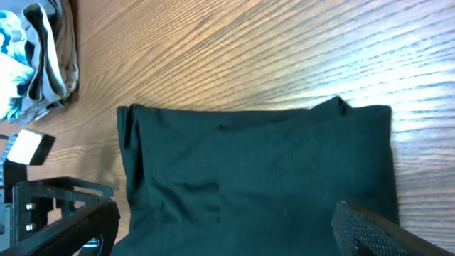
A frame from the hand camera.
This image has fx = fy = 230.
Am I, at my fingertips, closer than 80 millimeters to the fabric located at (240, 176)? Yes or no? No
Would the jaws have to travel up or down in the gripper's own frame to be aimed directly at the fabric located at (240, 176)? Down
